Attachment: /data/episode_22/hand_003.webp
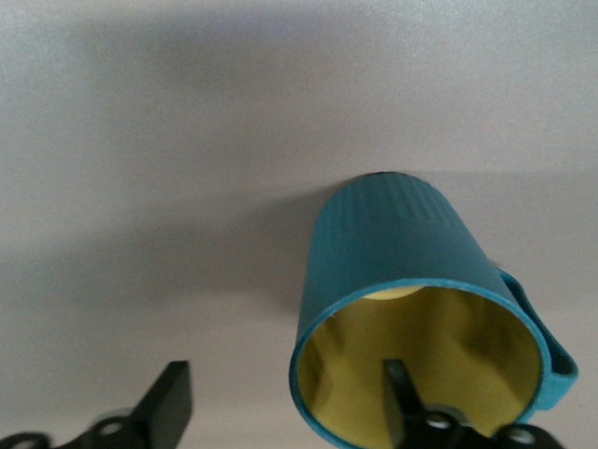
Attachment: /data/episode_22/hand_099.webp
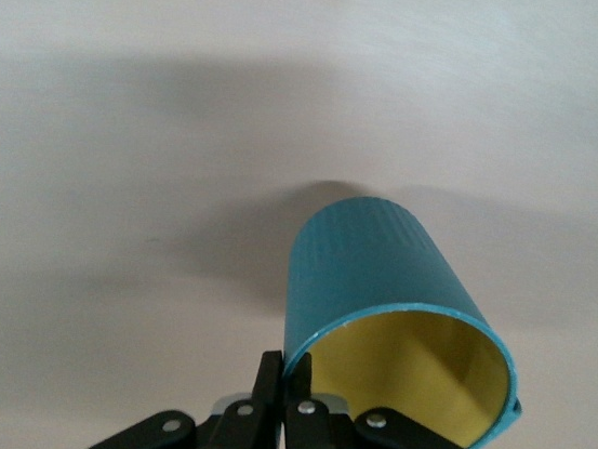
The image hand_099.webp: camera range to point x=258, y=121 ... 25.2 cm
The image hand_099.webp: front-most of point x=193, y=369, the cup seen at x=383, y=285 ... the cup seen at x=383, y=285
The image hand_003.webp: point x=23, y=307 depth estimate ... 26.1 cm
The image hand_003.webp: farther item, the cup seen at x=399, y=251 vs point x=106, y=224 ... point x=106, y=224
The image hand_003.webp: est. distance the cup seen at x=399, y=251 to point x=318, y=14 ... 10.5 cm
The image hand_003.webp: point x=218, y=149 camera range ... 20.3 cm
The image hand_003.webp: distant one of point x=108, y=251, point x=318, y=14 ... point x=108, y=251
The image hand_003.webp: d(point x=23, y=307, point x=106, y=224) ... 9.0 cm
